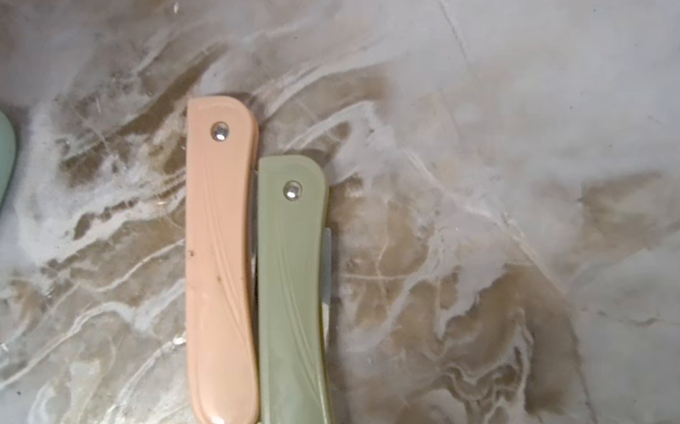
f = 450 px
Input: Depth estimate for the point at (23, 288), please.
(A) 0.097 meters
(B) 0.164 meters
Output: (B) 0.164 meters
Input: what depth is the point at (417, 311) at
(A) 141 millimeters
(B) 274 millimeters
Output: (A) 141 millimeters
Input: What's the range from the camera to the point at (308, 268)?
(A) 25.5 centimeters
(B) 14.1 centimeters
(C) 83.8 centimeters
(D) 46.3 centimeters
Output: (B) 14.1 centimeters
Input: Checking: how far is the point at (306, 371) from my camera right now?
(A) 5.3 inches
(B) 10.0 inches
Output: (A) 5.3 inches
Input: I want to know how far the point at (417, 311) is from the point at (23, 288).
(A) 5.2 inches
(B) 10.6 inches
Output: (A) 5.2 inches
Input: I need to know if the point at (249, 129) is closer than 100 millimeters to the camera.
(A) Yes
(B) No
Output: (B) No
